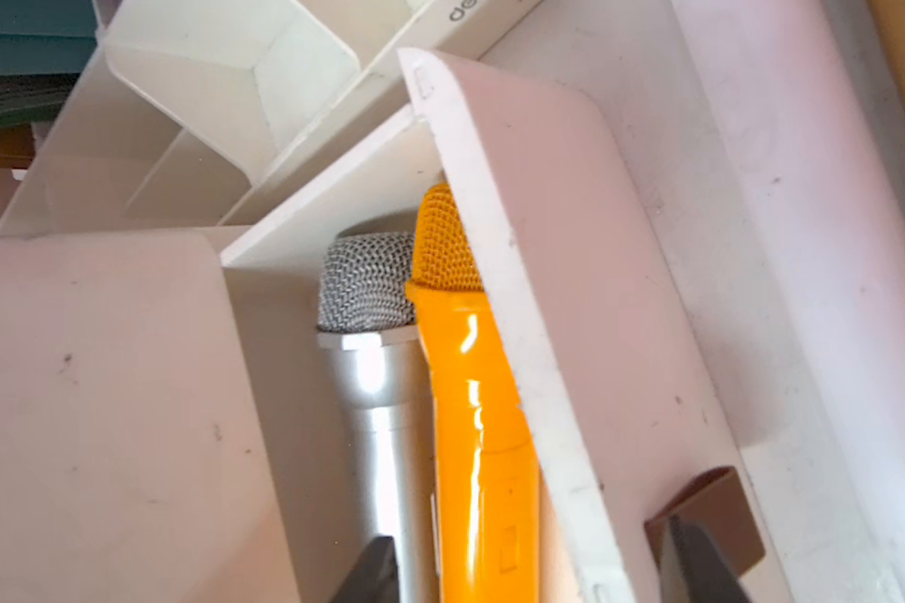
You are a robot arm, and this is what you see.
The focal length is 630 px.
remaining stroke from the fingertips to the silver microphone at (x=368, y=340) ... 11.5 centimeters
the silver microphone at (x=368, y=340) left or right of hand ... left
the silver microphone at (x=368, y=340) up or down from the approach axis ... down
